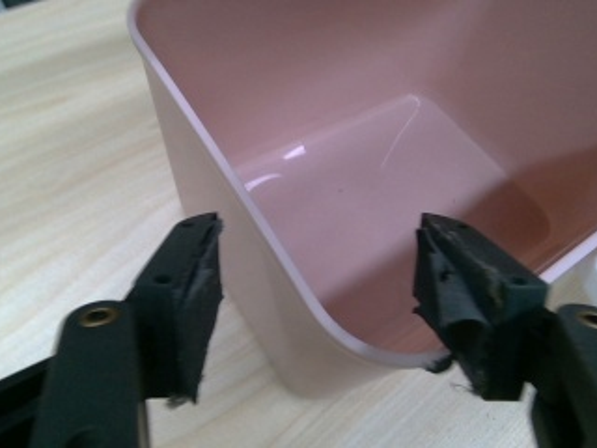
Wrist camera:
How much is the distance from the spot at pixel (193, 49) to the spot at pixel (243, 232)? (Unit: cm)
11.8cm.
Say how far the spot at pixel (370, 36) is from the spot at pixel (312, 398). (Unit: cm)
20.9cm.
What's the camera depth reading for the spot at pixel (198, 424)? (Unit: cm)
19.1cm.
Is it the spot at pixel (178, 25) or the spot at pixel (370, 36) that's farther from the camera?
The spot at pixel (370, 36).
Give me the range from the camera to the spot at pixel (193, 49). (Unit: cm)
18.4cm.
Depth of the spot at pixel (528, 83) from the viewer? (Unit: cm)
24.9cm.
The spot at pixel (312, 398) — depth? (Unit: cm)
19.6cm.
